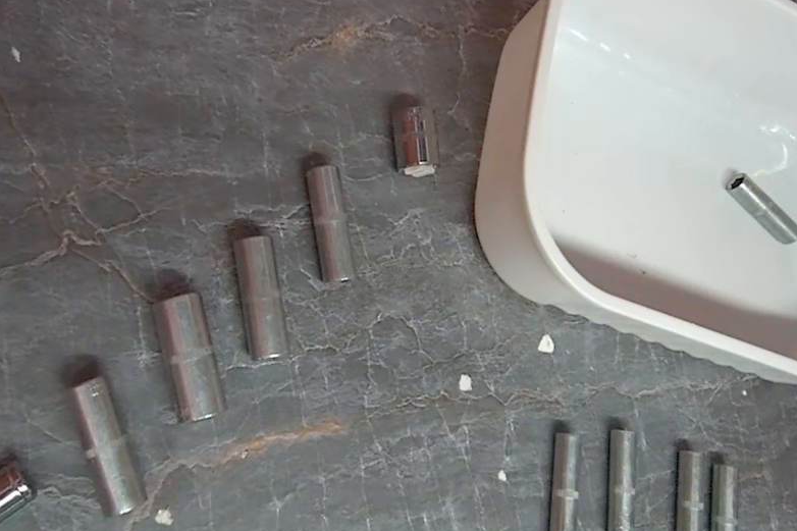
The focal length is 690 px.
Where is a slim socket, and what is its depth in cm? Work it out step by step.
Location: (324, 179)
Opposite edges: (321, 164), (340, 281)
Span in pixels = √((340 - 321)² + (281 - 164)²) = 119 px
Real span ≈ 4.9 cm
Depth = focal length × real span / span in pixels = 690 × 4.9 / 119 = 28.4 cm
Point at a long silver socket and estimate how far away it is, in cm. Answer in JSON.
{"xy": [181, 311], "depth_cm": 26.8}
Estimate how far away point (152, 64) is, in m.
0.293
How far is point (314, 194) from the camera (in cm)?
30.1
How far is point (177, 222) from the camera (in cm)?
28.8
